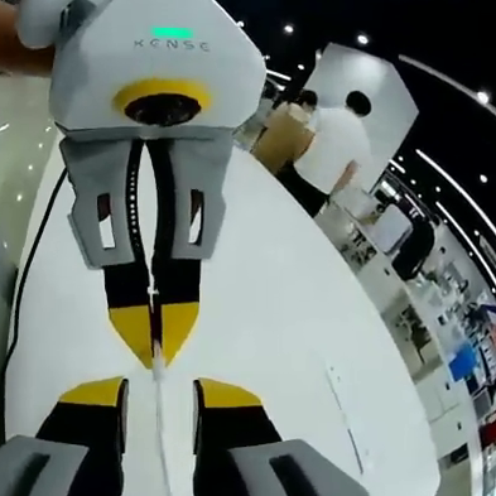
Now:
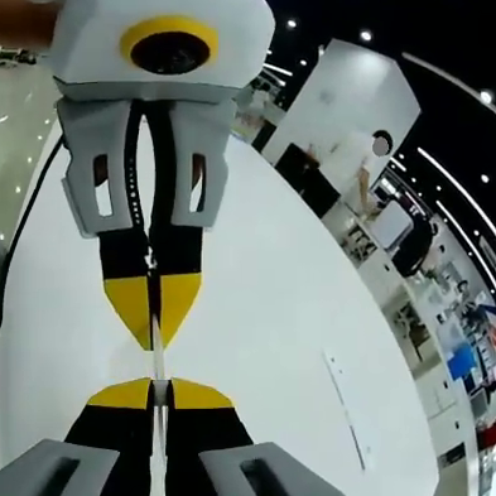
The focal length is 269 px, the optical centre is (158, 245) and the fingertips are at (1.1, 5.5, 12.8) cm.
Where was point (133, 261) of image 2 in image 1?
[135, 292]
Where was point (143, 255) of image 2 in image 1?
[145, 287]
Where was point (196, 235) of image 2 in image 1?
[194, 267]
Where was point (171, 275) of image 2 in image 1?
[171, 304]
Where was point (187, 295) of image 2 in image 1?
[186, 323]
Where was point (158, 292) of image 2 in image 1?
[159, 319]
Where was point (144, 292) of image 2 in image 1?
[146, 319]
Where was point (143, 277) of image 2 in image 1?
[145, 306]
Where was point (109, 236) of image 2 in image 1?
[112, 270]
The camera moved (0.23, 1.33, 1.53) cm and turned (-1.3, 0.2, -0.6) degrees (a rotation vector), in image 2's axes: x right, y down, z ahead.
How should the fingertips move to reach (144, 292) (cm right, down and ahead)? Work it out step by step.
In image 1: (146, 319)
Lens distortion: too large to triangulate
Depth by eye ≈ 14.4 cm
Right of the camera = (x − centre x) × depth / focal length = (144 − 158) × 14.4 / 269 = -0.7 cm
Down from the camera = (y − centre y) × depth / focal length = (292 − 245) × 14.4 / 269 = 2.5 cm
Offset = (right, down, depth) − fingertips = (-0.7, 2.5, 14.4) − (1.1, 5.5, 12.8) = (-1.8, -3.0, 1.6) cm
Between the fingers? no
